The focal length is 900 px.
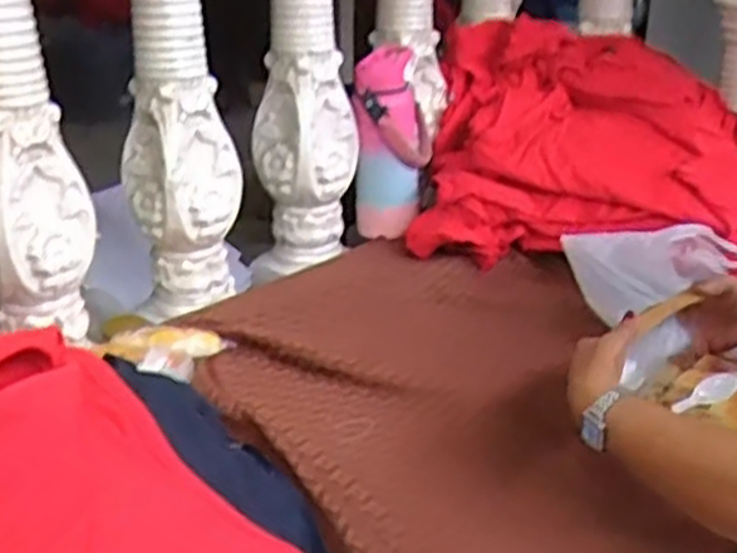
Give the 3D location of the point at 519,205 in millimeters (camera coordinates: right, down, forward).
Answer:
(204, -96, 1218)

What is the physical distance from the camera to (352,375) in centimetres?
97.2

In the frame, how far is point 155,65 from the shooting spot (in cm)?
101.8

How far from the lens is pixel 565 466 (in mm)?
832

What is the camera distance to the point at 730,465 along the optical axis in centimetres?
65.1

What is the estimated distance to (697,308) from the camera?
926mm

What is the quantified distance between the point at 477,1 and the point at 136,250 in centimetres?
65.7

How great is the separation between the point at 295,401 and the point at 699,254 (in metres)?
0.539

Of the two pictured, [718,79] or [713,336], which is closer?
[713,336]

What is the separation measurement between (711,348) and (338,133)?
54.5 centimetres

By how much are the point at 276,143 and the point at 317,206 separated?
100mm

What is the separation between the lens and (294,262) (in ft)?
4.111

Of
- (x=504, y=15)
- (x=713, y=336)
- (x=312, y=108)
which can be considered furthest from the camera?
(x=504, y=15)

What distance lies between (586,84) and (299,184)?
0.461 meters

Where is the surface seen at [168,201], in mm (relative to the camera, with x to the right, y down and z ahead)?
(-232, -87, 1042)

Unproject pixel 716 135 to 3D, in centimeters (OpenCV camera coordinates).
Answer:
(49.7, -20.2, 128.5)

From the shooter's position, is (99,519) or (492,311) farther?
(492,311)

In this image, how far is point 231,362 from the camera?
3.285 ft

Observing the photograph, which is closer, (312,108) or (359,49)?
(312,108)

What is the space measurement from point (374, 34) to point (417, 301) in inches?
17.88

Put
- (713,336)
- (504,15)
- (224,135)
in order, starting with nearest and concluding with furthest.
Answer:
(713,336) → (224,135) → (504,15)

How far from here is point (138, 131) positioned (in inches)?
41.56

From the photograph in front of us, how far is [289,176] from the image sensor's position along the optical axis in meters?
1.188
